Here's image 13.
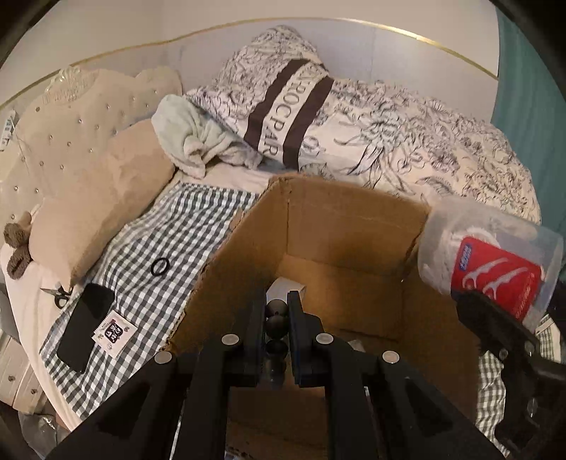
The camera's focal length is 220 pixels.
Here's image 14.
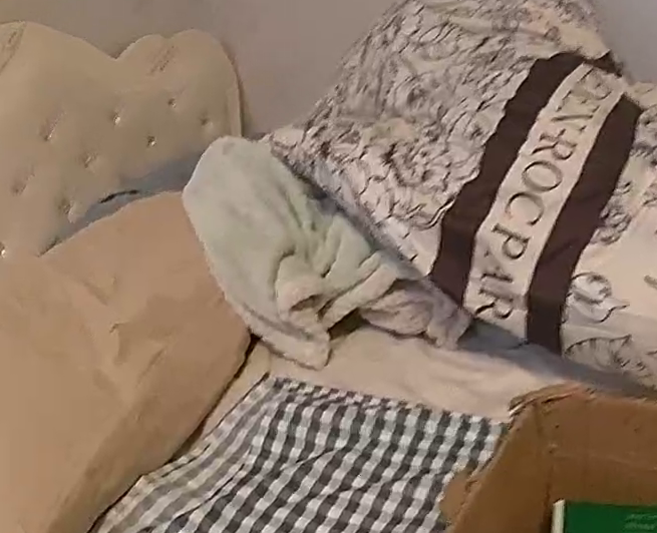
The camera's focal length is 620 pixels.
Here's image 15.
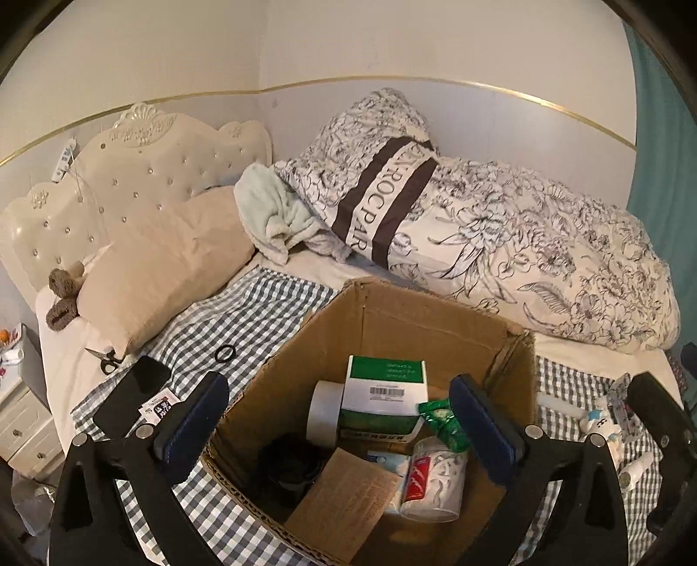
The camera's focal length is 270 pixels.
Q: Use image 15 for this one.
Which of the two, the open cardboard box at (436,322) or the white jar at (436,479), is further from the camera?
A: That would be the open cardboard box.
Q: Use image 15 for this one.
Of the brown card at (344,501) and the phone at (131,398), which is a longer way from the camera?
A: My answer is the phone.
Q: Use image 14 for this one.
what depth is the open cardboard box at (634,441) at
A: Estimated at 31.1 cm.
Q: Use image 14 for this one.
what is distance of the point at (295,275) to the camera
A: About 67.8 cm.
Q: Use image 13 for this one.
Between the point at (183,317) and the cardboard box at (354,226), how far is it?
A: ~23.3 cm
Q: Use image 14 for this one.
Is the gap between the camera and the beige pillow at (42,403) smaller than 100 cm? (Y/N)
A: Y.
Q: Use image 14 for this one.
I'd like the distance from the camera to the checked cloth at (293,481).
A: Somewhere near 49.7 cm.
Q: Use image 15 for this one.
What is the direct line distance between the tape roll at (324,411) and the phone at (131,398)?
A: Around 32.1 cm, point to point.
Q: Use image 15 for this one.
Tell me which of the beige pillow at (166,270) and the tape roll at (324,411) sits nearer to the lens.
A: The tape roll.
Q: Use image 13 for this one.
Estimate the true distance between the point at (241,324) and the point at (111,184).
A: Best guess: 48.8 cm.
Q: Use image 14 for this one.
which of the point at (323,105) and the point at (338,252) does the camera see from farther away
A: The point at (323,105), it's more distant.
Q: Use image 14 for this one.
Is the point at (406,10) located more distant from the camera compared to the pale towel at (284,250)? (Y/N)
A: Y.
